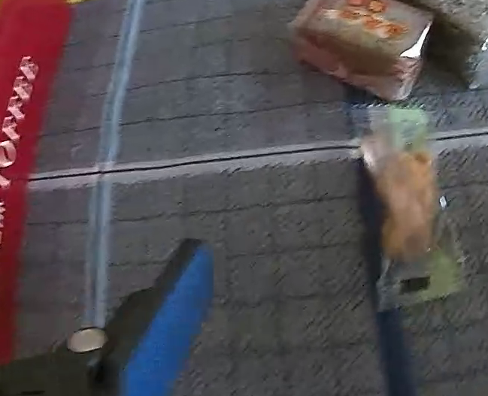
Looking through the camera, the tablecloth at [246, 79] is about 19 centimetres away.
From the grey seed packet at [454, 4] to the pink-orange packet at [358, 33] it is 4 centimetres.
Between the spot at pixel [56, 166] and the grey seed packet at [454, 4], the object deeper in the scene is the spot at pixel [56, 166].
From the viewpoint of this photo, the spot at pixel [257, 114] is 18 centimetres away.
